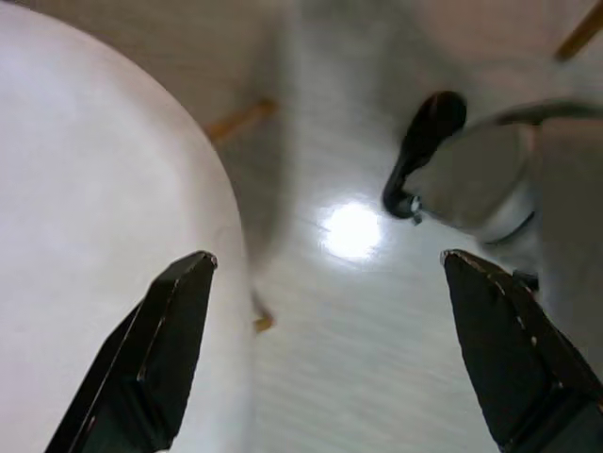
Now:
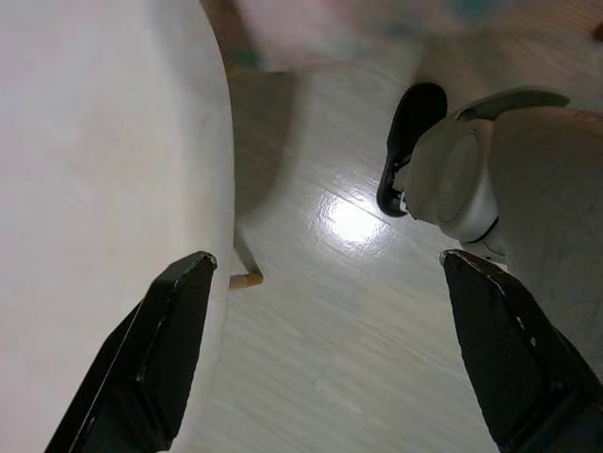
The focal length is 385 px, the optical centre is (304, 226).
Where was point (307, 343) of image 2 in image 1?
[328, 377]
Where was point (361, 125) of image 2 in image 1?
[350, 163]
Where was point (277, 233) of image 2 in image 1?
[284, 275]
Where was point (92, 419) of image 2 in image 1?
on the gripper
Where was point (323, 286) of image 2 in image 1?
[335, 320]
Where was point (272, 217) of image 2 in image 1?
[277, 260]
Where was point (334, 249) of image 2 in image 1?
[341, 284]
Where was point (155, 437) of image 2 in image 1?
on the gripper
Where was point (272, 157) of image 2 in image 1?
[270, 203]
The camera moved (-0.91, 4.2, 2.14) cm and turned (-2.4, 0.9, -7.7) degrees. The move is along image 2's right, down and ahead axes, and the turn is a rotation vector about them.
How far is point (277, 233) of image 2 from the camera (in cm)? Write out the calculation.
Same point in image 1: (284, 275)
Lens distortion: small
Without the rotation = (284, 275) rotated by (2.4, -0.9, 7.7) degrees = (273, 255)
Shift in y = 255 - 233 = 22 px
Pixels from centre = 255 - 226 = 29 px
Depth = (focal length * move down - pixels from centre * move ahead) / shift = (385 * 4.2 - 29 * 2.14) / 22 = (1617 - 62.06) / 22 = 1554.94 / 22 = 70.7 cm
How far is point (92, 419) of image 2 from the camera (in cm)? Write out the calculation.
Same point in image 1: it moves with the camera, so can't triangulate
Depth by eye ~ 6.2 cm
